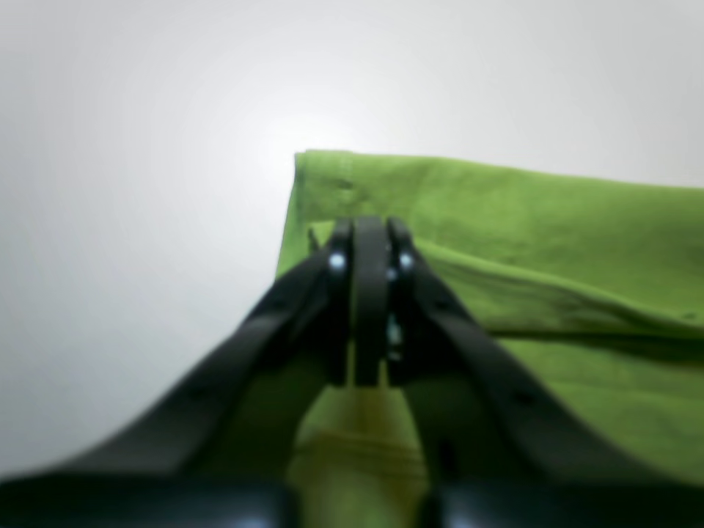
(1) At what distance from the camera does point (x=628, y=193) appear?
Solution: 16.5 centimetres
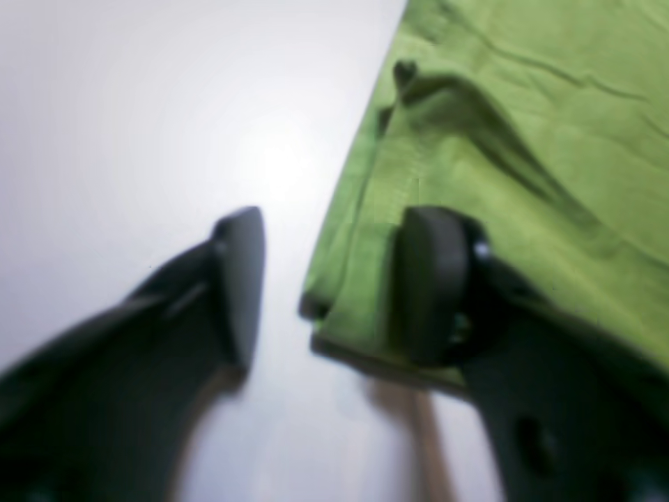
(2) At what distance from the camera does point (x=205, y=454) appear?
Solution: 10.2 centimetres
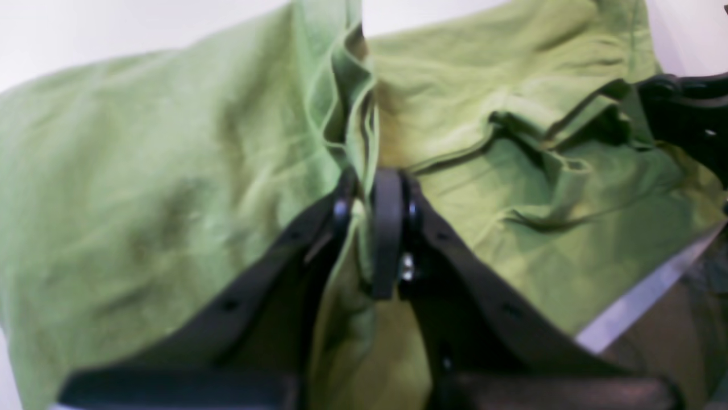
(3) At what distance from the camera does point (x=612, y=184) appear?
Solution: 20.1 centimetres
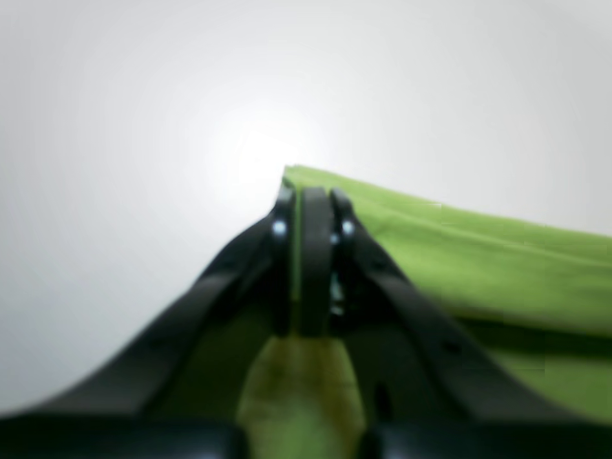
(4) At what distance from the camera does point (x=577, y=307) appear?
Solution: 14.9 centimetres
